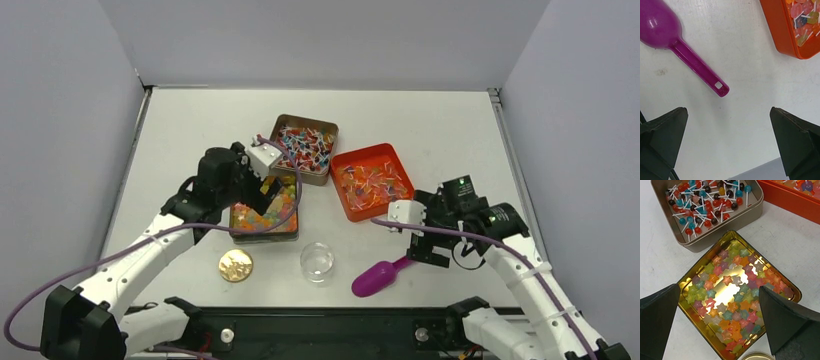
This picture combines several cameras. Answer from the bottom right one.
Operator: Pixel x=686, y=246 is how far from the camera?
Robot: 27.9 centimetres.
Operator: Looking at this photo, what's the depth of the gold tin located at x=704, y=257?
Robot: 27.6 centimetres.
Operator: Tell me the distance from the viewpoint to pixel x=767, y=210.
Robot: 31.5 centimetres.
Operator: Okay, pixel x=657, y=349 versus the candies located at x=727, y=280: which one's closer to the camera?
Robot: Pixel x=657, y=349.
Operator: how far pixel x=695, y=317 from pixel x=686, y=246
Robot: 13.7 centimetres.
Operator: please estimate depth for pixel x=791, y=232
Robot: 30.1 centimetres.
